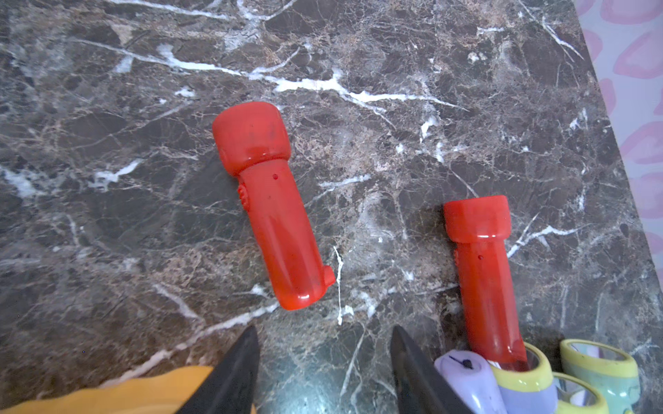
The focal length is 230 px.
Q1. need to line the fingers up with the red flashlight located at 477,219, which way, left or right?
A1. Right

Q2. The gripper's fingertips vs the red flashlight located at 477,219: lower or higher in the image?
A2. Lower

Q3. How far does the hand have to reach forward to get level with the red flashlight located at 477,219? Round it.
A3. 9 cm

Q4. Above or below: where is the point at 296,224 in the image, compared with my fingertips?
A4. Above

